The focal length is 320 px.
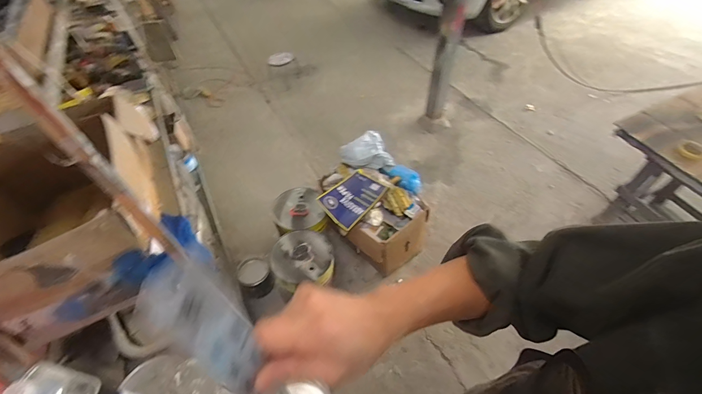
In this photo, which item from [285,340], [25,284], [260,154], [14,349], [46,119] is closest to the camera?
[285,340]

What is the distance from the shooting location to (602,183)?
199.4 cm

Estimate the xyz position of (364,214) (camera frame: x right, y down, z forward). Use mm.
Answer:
(61, 79, 1469)

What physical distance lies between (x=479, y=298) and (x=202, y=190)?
190.6cm

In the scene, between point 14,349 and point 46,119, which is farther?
point 14,349

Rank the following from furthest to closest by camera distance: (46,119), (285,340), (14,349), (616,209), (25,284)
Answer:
(616,209) → (14,349) → (25,284) → (46,119) → (285,340)

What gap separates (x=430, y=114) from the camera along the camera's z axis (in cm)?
240.2

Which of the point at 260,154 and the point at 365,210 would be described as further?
the point at 260,154

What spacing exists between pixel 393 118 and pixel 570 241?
222.4 centimetres

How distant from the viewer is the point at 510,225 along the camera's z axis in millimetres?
1932

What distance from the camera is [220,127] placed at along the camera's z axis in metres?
2.491

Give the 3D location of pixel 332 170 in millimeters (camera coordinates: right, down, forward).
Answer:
(-97, -142, 1694)

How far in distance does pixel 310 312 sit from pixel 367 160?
4.641 feet

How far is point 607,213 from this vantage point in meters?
1.696

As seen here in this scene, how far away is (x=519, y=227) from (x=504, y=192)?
24.4cm

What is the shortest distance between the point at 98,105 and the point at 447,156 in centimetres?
185.1

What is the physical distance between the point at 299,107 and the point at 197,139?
78.4 cm

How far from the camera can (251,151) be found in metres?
2.221

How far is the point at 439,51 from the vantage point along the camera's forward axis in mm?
2079

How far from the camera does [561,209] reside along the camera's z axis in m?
1.913

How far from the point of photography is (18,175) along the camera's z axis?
0.948m

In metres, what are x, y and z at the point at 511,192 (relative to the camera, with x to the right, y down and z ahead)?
(1.015, -0.027, 2.022)

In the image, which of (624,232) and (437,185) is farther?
(437,185)
